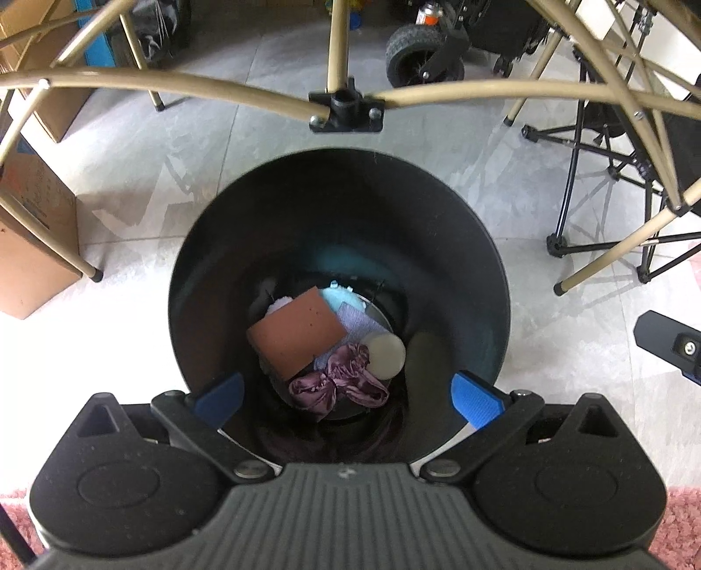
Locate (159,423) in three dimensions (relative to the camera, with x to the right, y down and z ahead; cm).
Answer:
(-5.5, 3.8, 7.8)

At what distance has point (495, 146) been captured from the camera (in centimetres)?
61.5

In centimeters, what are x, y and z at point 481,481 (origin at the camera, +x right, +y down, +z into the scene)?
(2.6, 3.7, 5.3)

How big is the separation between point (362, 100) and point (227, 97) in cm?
8.5

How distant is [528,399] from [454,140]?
646 mm

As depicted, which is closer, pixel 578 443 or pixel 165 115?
pixel 578 443

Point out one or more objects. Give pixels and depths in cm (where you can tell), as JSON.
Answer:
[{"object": "gray tile floor", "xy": [131, 175], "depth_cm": 52.3}, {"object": "pale purple rag", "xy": [359, 324], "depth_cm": 42.2}, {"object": "flat orange-brown sponge", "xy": [295, 337], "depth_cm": 36.7}, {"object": "round black trash bin", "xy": [337, 210], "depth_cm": 28.5}, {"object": "brown cardboard box", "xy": [31, 245]}, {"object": "round cream-colored lid", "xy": [386, 355], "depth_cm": 41.3}]

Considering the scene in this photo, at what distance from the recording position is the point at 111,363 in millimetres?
413

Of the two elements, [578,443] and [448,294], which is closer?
[578,443]

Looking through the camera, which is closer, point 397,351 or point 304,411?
point 304,411

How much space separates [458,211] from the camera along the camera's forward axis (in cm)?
22.4

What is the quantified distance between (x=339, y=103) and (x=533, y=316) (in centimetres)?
47.7

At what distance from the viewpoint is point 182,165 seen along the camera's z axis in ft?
1.755

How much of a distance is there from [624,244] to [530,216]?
24.4 cm

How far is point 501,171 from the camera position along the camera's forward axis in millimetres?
592

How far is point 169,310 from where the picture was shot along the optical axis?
174mm

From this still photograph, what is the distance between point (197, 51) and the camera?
670mm

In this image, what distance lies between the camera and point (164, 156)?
54.1 centimetres
